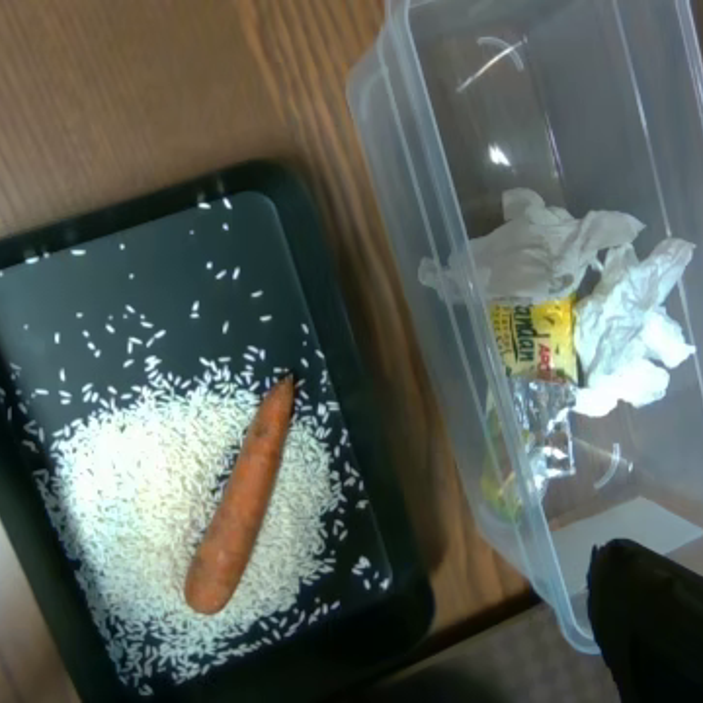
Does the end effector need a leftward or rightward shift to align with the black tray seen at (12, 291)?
left
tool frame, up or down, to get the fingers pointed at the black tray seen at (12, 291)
down
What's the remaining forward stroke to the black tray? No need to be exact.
23 centimetres
